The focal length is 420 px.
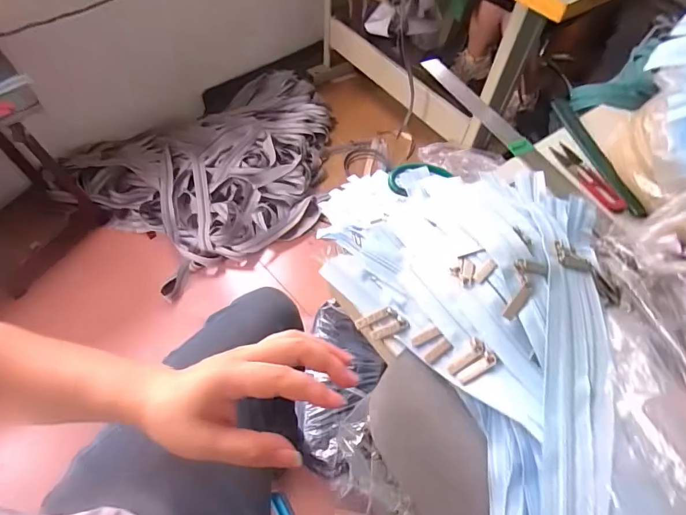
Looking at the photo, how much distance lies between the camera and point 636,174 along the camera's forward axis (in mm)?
475

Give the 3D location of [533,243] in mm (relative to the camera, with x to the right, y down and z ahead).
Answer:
(171, -13, 374)

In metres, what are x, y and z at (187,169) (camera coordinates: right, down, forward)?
(-0.486, -0.275, 1.296)

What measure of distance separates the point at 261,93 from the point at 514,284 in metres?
1.427

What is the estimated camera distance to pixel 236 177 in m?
1.294

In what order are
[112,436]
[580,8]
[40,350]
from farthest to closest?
[580,8]
[112,436]
[40,350]

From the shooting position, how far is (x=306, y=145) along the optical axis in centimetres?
140.5

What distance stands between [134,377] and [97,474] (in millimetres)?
199

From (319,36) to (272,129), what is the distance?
0.397 metres

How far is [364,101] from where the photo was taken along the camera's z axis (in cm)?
156.0

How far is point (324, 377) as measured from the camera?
102.5cm

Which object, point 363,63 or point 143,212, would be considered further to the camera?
point 363,63

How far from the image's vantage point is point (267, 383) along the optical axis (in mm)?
285

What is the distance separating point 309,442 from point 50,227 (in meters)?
0.996

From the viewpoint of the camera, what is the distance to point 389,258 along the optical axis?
42.0cm

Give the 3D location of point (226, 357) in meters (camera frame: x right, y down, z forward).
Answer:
(-0.088, 0.075, 0.311)

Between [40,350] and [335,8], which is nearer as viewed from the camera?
[40,350]

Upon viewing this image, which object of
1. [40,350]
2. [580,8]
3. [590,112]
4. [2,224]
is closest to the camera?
[40,350]

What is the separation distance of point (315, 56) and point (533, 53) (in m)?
0.874

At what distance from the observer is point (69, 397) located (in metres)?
0.336

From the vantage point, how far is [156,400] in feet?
1.005

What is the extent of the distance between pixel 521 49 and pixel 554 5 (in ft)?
0.927

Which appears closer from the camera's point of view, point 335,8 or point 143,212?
point 143,212
